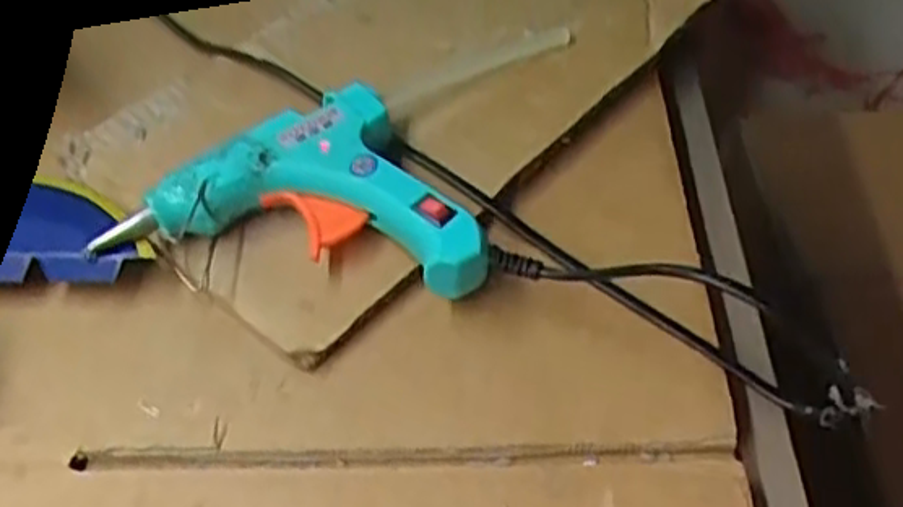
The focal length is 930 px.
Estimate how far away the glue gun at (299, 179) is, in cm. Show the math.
Opposite edges: (101, 235), (480, 286)
True span ≈ 15.0 cm
Apparent span = √((480 − 101)² + (286 − 235)²) = 382 px
Depth = focal length × true span / apparent span = 930 × 15.0 / 382 = 36.5 cm
